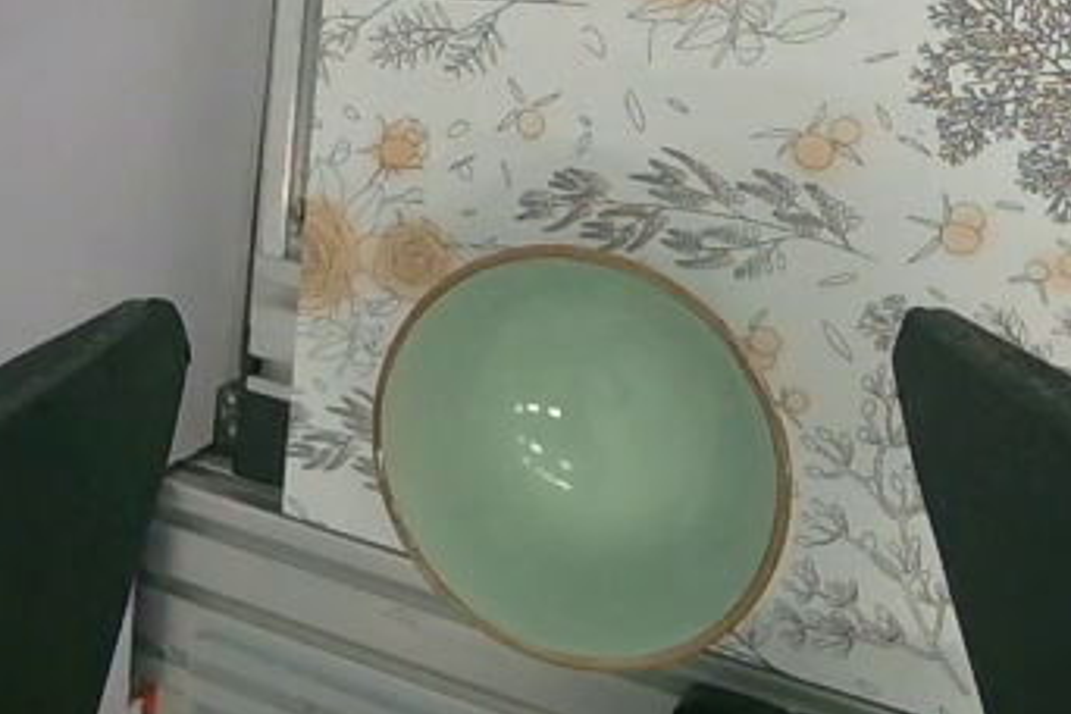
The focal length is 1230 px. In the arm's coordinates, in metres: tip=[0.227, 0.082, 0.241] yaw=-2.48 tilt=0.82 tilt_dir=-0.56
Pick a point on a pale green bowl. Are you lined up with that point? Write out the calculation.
Pale green bowl: pixel (584, 452)
Where the gripper would land if lowered vertically: (812, 153)
Gap right in the image ≈ -0.061 m
Gap up in the image ≈ -0.091 m
Image right, in the arm's axes = (cos(yaw), sin(yaw)) = (cos(-2.48), sin(-2.48)) = (-0.789, -0.614)
Image up, in the arm's axes = (-sin(yaw), cos(yaw)) = (0.614, -0.789)
Move = gap right × image right + gap up × image up = -0.061 × (-0.789, -0.614) + (-0.091) × (0.614, -0.789) = (-0.008, 0.109) m
Goal = tip + move = (0.227, 0.082) + (-0.008, 0.109) = (0.219, 0.191) m
Length of the move = √((-0.008)² + 0.109²) = 0.109 m
Lined up (within 0.02 m)? 0.109 ≥ 0.02, so no
